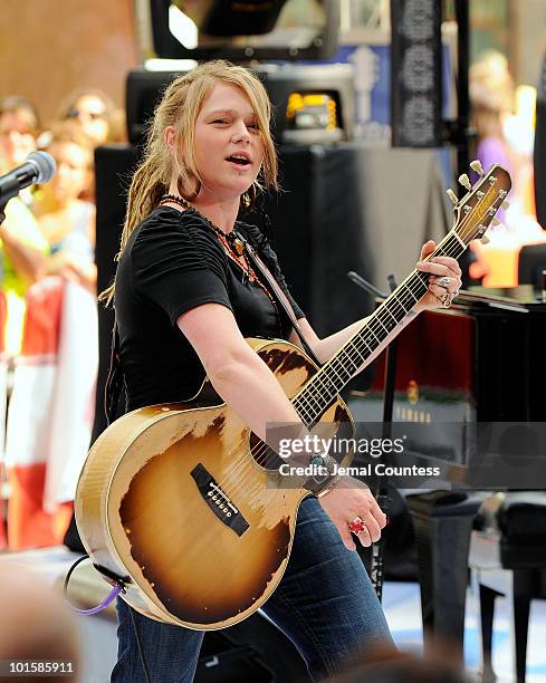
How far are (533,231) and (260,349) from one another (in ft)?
32.0

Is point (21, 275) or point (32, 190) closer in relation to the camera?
point (32, 190)

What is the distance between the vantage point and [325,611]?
502 centimetres

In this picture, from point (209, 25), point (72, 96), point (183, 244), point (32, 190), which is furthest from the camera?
point (72, 96)

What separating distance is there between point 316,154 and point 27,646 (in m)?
4.30

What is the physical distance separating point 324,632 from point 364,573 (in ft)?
0.53

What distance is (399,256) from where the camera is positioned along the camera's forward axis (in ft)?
33.3

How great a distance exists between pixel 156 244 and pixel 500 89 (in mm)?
11734

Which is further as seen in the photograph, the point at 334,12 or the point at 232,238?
the point at 334,12

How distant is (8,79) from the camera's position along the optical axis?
20875 mm

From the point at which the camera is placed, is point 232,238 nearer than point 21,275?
Yes

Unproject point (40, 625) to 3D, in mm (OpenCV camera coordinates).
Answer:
(-469, 574, 5652)

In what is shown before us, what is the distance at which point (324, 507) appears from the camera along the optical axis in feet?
16.6

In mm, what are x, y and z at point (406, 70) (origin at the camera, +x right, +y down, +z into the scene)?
(497, -1004, 10375)

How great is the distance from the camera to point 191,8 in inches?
407

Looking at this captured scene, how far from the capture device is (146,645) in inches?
196

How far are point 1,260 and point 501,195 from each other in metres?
6.70

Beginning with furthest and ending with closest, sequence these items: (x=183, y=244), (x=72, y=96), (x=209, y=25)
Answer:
(x=72, y=96), (x=209, y=25), (x=183, y=244)

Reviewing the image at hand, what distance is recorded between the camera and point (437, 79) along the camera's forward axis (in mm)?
10352

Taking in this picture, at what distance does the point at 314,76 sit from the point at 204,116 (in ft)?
17.0

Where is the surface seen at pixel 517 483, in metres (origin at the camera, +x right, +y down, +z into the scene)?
(0.60, 0.35, 6.91)

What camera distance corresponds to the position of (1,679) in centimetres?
569

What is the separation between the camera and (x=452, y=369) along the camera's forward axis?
7.05 meters
